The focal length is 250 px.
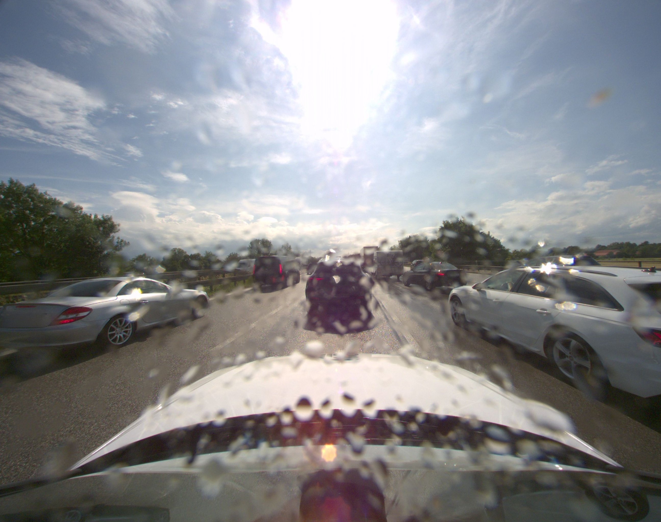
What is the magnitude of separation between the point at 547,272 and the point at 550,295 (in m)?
0.38

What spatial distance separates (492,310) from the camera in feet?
14.6

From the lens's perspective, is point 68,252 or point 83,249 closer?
point 83,249

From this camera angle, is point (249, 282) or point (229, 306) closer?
point (229, 306)

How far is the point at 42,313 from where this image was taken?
12.2 ft

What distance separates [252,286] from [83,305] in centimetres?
1233

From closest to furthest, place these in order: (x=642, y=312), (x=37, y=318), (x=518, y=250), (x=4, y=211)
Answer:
(x=642, y=312), (x=37, y=318), (x=4, y=211), (x=518, y=250)

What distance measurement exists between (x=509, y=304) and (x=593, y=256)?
10755 mm

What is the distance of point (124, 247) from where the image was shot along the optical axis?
3286 cm

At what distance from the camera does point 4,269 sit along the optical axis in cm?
2162

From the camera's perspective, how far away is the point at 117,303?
4635 millimetres

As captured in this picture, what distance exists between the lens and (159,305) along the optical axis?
552 cm

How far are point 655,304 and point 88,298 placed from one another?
7593 millimetres

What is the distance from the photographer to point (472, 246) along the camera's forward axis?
40465mm

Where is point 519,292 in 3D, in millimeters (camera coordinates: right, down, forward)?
(2917, 523, 3911)

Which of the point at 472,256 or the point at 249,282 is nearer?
the point at 249,282

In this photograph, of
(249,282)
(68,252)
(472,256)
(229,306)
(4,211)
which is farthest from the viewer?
(472,256)

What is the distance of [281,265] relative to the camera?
14217 millimetres

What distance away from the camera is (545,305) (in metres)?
3.37

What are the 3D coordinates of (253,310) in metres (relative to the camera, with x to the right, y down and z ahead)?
(-2.55, 1.58, 7.75)

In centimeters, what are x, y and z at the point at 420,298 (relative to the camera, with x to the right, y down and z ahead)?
(334, 153, 969)

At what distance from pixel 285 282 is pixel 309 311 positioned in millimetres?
8622

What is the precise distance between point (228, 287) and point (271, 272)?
2460mm
